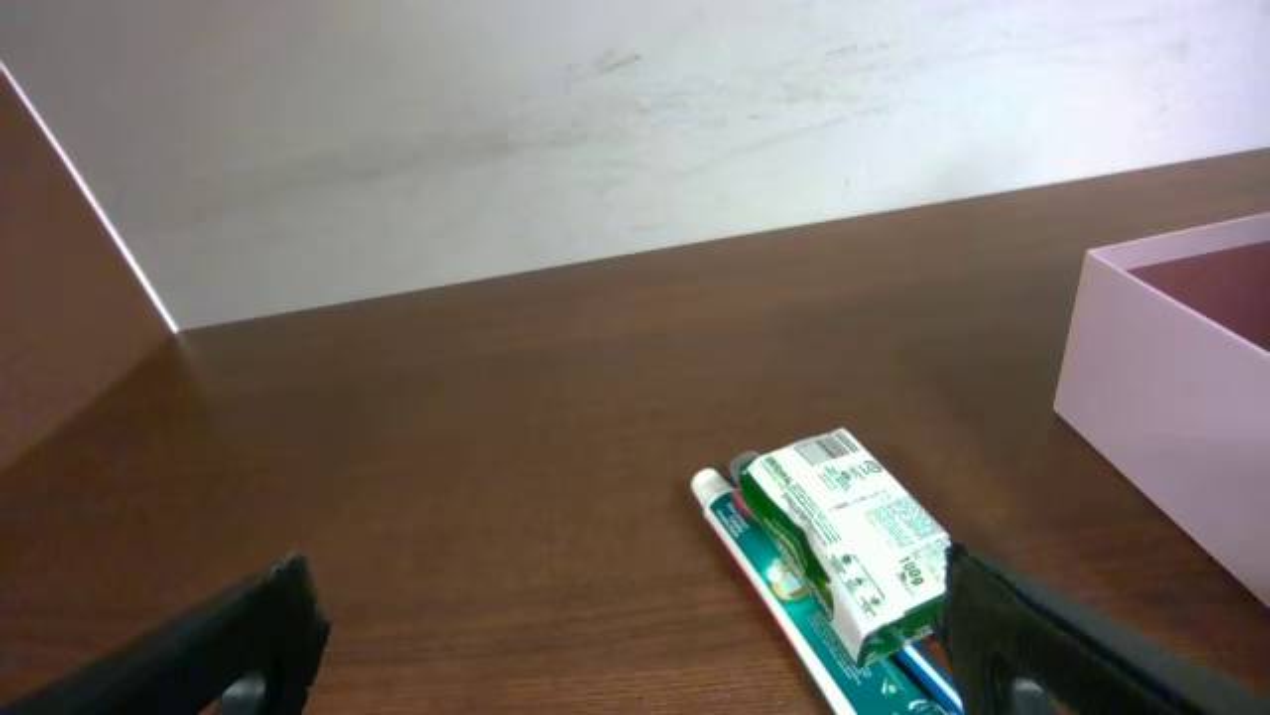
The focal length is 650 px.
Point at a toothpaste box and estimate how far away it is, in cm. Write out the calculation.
Pixel: (854, 533)
Opposite edges: (794, 445), (925, 634)
Size in the image = √((925 − 794)² + (634 − 445)²) = 230 px
Real size ≈ 8.6 cm
Distance from the camera = focal length × real size / size in the image = 650 × 8.6 / 230 = 24.3 cm
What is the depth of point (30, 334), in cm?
54.2
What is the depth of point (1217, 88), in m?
0.536
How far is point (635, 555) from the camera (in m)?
0.314
